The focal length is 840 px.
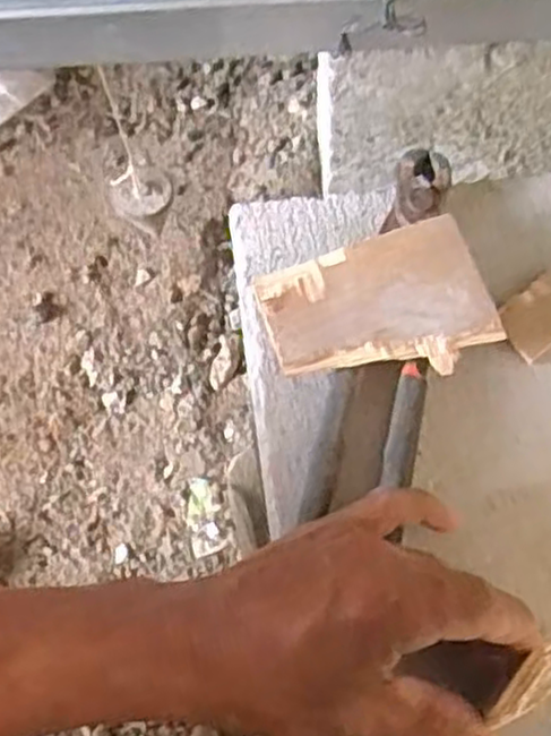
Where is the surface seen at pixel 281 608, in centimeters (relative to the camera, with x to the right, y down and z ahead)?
(0.2, 8.1, 28.6)

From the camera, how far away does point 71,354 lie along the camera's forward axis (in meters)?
0.628

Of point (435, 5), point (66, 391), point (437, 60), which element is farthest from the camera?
point (66, 391)

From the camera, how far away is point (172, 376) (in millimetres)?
619

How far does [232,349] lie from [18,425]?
0.162m

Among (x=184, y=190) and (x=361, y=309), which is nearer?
(x=361, y=309)

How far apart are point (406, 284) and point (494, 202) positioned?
8.3cm

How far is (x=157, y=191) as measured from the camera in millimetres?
548

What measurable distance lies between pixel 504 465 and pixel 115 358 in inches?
13.30

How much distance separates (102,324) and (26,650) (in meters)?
0.381

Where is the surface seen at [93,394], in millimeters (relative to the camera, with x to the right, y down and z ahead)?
(-132, 19, 620)

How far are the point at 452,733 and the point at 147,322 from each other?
0.403m

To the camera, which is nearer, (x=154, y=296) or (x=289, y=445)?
(x=289, y=445)

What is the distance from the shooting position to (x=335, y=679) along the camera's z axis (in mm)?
281

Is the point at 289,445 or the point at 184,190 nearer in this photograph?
the point at 289,445

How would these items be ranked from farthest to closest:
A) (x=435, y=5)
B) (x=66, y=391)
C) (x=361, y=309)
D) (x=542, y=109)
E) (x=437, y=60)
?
(x=66, y=391) → (x=542, y=109) → (x=437, y=60) → (x=361, y=309) → (x=435, y=5)

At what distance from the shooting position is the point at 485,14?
315mm

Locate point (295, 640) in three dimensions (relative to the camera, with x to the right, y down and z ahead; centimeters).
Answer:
(0.7, 9.1, 28.2)

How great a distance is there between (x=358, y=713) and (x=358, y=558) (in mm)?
51

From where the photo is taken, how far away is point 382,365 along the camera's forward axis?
14.67 inches

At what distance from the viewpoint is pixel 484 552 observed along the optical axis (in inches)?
14.11

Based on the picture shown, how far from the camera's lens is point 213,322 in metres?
0.632

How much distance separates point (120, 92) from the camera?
0.719 m
